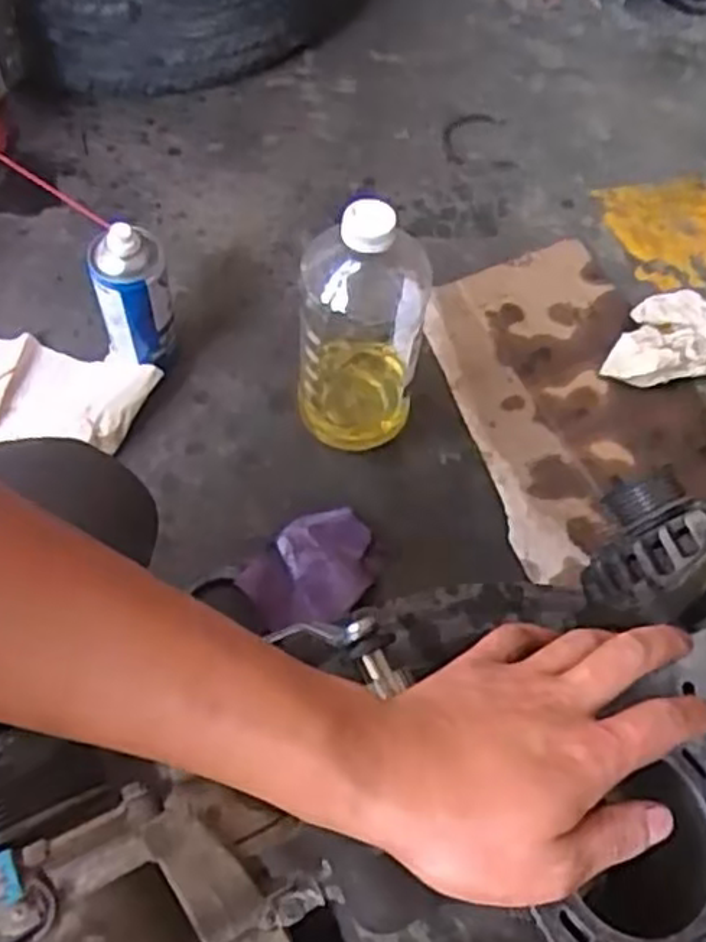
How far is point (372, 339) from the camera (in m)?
0.730
